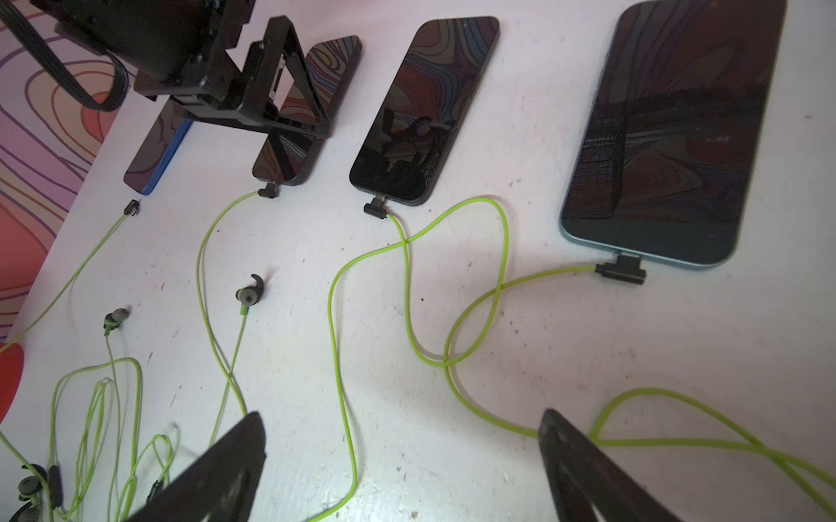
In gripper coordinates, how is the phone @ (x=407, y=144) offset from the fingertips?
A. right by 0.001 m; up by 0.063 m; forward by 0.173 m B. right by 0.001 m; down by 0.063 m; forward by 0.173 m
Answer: A
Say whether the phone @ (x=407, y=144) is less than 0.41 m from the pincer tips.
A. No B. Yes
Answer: B
